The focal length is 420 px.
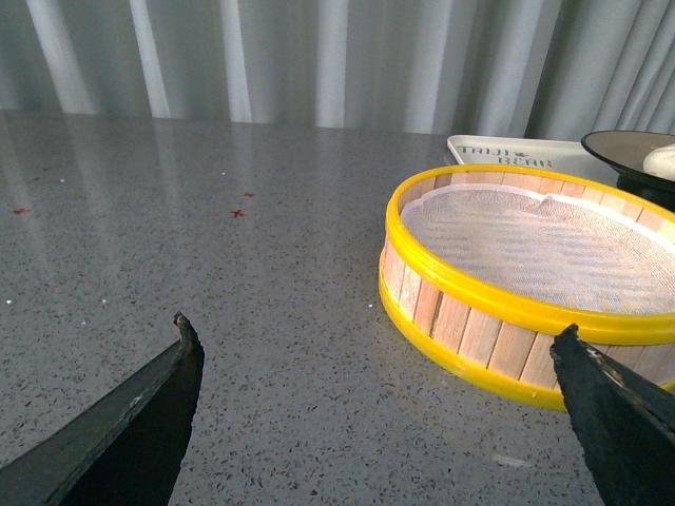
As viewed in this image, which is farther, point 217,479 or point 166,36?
point 166,36

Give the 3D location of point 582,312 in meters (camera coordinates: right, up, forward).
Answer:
(0.125, -0.027, 0.212)

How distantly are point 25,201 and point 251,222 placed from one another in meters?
0.24

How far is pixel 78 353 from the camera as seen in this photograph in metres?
0.26

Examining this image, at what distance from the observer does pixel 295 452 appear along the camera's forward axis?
0.21 metres

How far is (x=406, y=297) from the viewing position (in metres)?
0.28

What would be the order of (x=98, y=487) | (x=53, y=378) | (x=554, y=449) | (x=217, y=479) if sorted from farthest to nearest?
(x=53, y=378) → (x=554, y=449) → (x=217, y=479) → (x=98, y=487)

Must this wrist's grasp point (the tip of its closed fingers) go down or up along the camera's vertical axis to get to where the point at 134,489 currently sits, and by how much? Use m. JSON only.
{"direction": "down", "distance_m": 0.019}

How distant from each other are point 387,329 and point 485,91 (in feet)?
1.86

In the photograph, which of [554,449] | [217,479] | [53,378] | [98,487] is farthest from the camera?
[53,378]

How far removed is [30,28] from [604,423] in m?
0.91

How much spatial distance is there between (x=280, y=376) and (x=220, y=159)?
1.322ft

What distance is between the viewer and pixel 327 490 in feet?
0.63

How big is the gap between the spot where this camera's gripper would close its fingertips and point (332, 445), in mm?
134

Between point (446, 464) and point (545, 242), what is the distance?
0.720 feet

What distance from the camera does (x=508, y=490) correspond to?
19.7 centimetres

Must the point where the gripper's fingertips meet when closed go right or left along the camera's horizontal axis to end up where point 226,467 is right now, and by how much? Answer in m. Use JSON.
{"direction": "left", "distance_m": 0.062}

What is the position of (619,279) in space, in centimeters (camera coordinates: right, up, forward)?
(20.8, -1.5, 30.7)

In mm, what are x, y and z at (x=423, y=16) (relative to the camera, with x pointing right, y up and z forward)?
(132, 372, 639)

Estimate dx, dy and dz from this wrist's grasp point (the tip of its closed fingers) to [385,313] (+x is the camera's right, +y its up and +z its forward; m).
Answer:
(0.026, -0.018, 0.204)

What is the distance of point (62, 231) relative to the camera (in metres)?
0.39

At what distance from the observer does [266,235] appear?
1.300 feet

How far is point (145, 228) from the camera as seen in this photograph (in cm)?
39.8

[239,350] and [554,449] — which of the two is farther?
[239,350]

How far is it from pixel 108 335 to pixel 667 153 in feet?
1.75

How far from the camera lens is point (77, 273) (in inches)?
13.05
